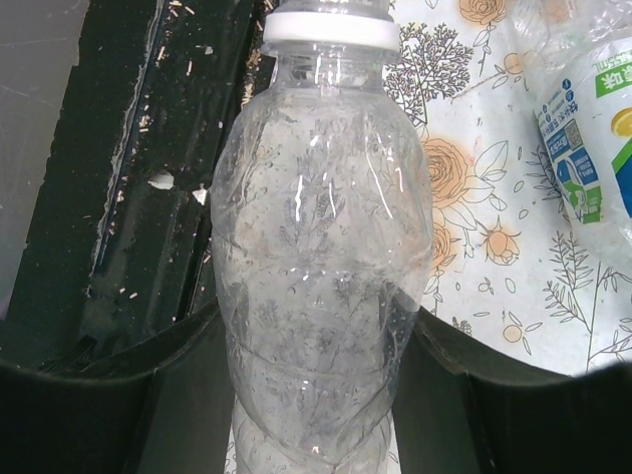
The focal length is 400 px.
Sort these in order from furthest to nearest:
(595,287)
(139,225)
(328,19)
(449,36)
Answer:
(139,225), (449,36), (595,287), (328,19)

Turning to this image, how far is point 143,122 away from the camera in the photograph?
0.26m

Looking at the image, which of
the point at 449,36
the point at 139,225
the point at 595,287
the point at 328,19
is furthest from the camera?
the point at 139,225

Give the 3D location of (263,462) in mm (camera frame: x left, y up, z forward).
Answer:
(14, -59, 102)

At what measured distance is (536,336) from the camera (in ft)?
0.67

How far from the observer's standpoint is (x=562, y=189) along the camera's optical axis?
0.642 ft

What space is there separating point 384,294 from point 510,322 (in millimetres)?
158

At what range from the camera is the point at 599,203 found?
0.543 ft

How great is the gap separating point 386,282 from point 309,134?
34 millimetres

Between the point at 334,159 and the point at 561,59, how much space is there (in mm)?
211

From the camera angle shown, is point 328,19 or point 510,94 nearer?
point 328,19

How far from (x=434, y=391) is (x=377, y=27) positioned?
73 mm

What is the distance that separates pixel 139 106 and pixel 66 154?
0.06 meters

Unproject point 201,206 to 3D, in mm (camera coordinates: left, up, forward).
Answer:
(73, 19, 250)

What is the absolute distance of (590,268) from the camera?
0.20 meters

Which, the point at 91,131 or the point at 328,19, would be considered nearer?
the point at 328,19

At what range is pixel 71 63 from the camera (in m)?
0.27

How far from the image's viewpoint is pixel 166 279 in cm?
24.8

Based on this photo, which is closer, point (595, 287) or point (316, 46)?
point (316, 46)

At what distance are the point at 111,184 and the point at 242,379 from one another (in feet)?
0.68

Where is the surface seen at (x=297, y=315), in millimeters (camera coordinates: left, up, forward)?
(4, -16, 81)

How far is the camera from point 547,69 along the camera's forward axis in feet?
0.72

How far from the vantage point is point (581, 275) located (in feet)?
0.67
